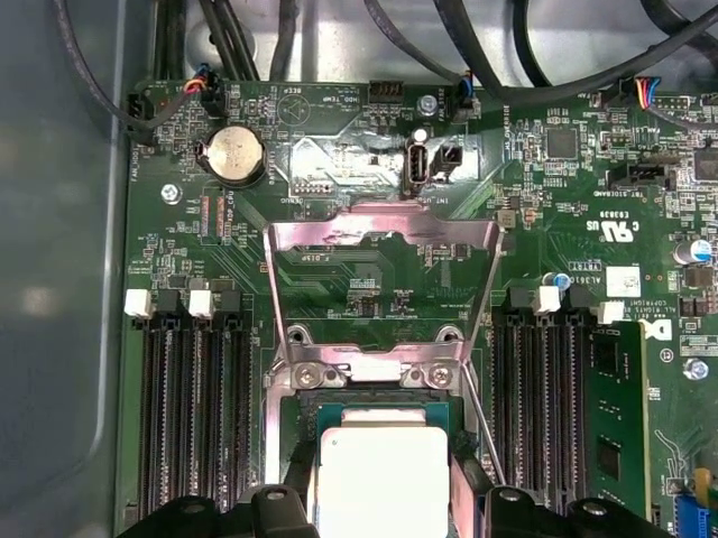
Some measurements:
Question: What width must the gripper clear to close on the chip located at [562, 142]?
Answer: ~0.5 inches

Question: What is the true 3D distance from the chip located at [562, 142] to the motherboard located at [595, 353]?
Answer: ~3.1 inches

